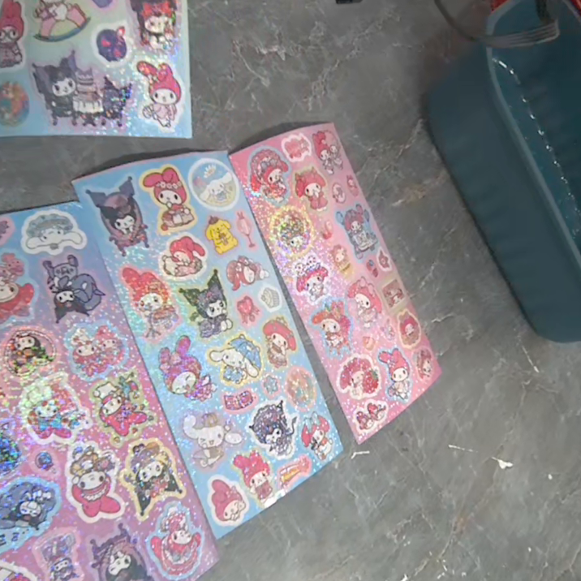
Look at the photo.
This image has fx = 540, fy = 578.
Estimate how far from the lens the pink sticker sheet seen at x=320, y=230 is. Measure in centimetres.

31.8 cm

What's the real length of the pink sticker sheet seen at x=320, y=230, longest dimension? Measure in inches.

6.7 in

